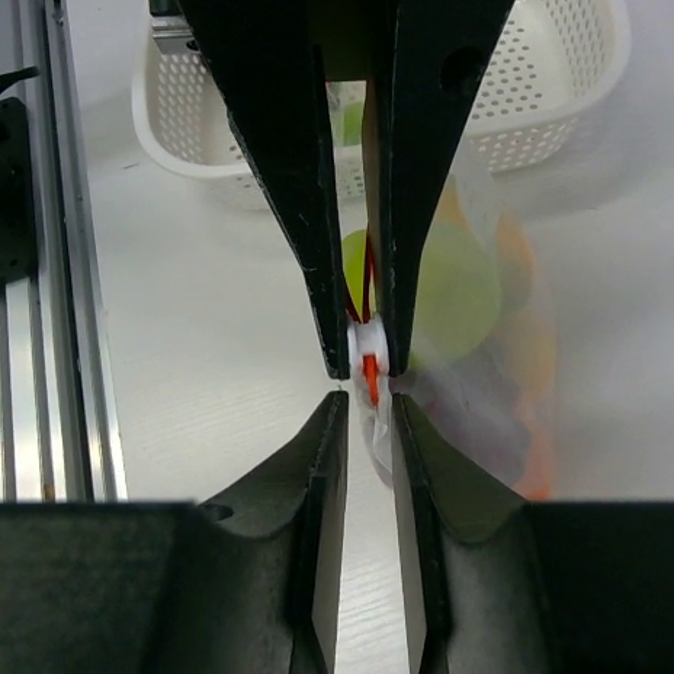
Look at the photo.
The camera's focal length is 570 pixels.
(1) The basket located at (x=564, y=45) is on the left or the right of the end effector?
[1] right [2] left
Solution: [1]
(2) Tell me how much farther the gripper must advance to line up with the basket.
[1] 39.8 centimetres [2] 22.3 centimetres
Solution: [1]
